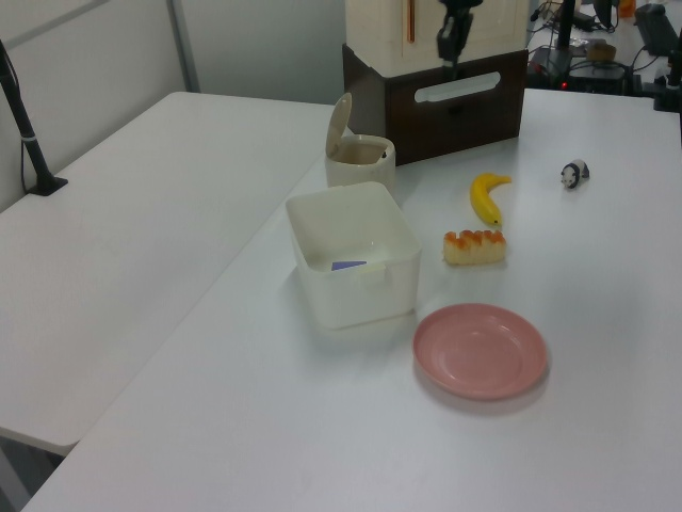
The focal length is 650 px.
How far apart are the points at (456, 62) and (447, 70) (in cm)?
2.6
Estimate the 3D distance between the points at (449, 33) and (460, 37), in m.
0.037
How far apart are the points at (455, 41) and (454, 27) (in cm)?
4.3
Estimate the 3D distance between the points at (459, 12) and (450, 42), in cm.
5.0
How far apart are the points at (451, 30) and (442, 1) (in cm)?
4.5
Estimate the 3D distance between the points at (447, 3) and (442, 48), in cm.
6.7
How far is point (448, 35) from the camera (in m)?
1.021
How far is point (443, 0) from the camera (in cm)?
102.0
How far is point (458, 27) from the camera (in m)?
1.044
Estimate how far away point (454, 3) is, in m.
1.012
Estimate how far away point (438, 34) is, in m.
1.026
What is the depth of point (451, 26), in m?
1.027
